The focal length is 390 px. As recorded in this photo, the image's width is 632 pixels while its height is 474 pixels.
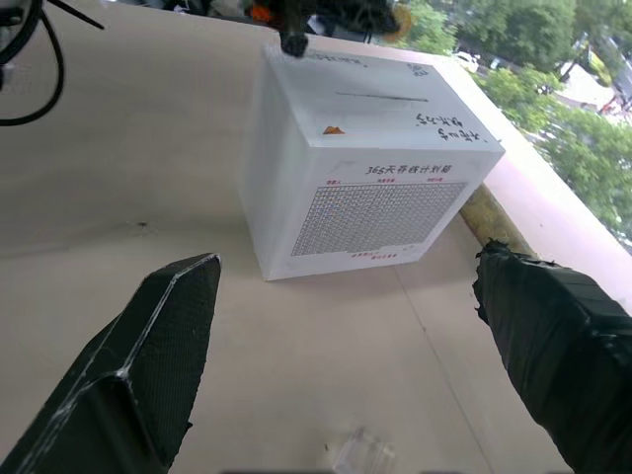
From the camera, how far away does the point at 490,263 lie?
9.5 cm

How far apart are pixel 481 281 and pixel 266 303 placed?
0.727 ft

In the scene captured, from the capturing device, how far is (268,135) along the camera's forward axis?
29.9 centimetres

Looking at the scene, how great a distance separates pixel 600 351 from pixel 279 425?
0.737 ft

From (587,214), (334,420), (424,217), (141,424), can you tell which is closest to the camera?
(141,424)

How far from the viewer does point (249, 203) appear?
0.35 m

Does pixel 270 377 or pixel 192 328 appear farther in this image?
pixel 270 377

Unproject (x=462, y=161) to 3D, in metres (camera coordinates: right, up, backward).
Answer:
(0.117, 0.054, -0.300)

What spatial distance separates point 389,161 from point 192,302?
216 mm

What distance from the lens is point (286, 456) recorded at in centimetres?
23.8

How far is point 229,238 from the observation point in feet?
1.09

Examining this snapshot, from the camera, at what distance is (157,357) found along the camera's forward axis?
66 millimetres

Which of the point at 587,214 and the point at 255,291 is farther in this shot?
the point at 587,214

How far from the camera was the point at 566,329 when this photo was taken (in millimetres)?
68

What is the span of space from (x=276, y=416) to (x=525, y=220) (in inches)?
16.17

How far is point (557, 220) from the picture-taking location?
53.1 cm

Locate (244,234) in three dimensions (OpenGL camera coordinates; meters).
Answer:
(-0.058, -0.002, -0.340)
